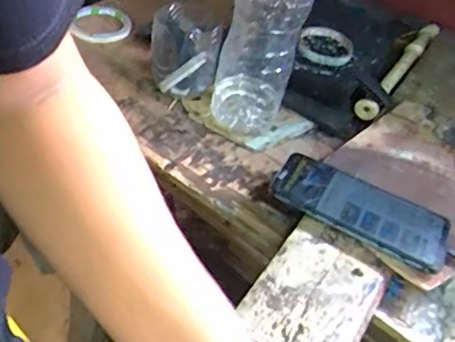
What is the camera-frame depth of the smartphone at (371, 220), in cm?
54.0
